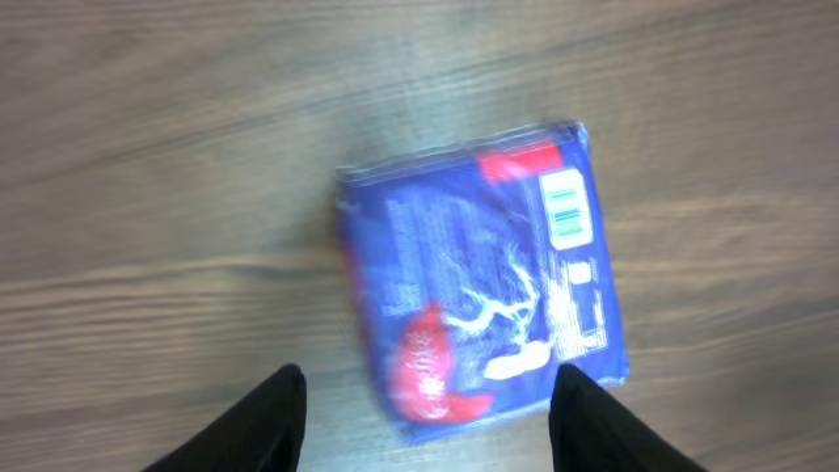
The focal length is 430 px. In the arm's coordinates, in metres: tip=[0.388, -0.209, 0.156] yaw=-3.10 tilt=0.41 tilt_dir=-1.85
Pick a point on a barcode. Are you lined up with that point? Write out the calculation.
Barcode: at (564, 188)
Where the gripper would land: (387, 293)
Offset right in the picture ~ 0.085 m
Offset up in the picture ~ 0.051 m
Picture right, in the arm's axes = (cos(yaw), sin(yaw)) = (cos(-3.10), sin(-3.10)) = (-0.999, -0.042)
Picture up, in the arm's axes = (-sin(yaw), cos(yaw)) = (0.042, -0.999)
Move = offset right * picture right + offset up * picture up = 0.085 * (-0.999, -0.042) + 0.051 * (0.042, -0.999) = (-0.083, -0.055) m
Goal = tip + move = (0.388, -0.209) + (-0.083, -0.055) = (0.305, -0.264) m
Distance to move = sqrt((-0.083)**2 + (-0.055)**2) = 0.100 m
Lined up (within 0.02 m)? 0.100 >= 0.02, so no
